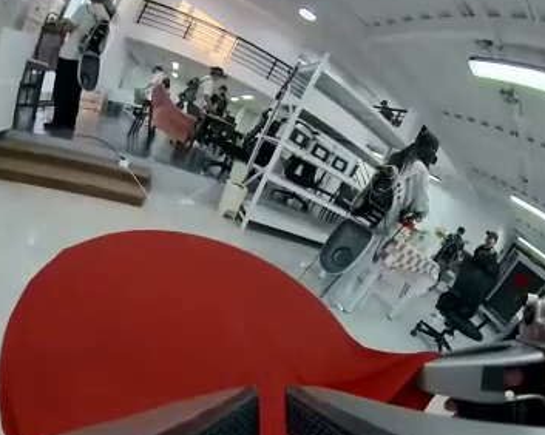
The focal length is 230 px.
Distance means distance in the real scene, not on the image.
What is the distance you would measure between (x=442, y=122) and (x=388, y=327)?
140.59 inches

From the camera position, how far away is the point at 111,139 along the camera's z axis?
2.70 meters

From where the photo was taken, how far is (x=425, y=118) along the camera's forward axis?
340.0cm

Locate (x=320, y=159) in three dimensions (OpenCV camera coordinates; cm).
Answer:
(53.1, -66.2, 265.1)

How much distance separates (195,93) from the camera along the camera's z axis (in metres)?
3.76

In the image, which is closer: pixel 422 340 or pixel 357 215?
pixel 357 215

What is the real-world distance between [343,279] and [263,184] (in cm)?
123.5

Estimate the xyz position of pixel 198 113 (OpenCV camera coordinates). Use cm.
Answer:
(-116.2, -170.9, 368.3)

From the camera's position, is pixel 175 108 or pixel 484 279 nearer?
pixel 484 279

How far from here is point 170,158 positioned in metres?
2.92

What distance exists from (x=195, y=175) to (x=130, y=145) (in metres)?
1.02

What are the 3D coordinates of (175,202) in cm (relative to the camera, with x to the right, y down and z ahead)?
(-100.5, -18.0, 236.5)

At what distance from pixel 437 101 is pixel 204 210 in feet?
12.30

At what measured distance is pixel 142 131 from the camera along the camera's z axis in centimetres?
363.5

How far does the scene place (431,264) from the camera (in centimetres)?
186.1

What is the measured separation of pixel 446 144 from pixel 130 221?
494.1 centimetres

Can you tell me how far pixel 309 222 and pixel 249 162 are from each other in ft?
3.73

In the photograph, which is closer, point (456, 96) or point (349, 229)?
point (349, 229)

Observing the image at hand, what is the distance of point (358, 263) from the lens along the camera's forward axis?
177.4 centimetres

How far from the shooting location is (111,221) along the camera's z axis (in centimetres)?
157.1

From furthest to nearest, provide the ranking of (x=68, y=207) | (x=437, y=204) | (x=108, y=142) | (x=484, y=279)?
(x=437, y=204) → (x=108, y=142) → (x=484, y=279) → (x=68, y=207)

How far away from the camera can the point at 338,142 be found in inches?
122.41

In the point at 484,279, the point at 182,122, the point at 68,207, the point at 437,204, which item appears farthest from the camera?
the point at 437,204
